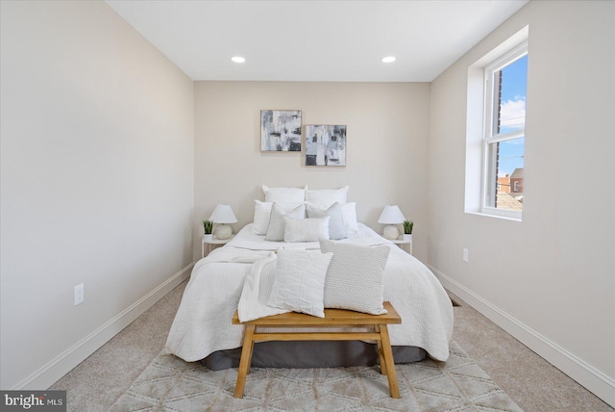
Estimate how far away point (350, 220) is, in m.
3.33
